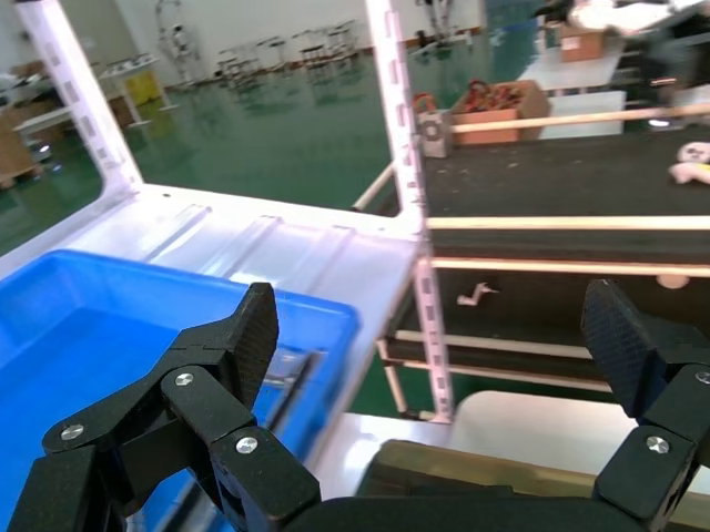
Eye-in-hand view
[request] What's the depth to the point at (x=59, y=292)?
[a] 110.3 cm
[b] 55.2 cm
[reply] b
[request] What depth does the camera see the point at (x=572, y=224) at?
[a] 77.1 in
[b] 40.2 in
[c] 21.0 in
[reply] b
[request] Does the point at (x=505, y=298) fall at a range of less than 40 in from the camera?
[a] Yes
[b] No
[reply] b
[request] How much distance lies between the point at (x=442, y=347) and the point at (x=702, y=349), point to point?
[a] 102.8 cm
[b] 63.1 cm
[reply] b
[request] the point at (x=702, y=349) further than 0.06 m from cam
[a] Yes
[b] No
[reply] a
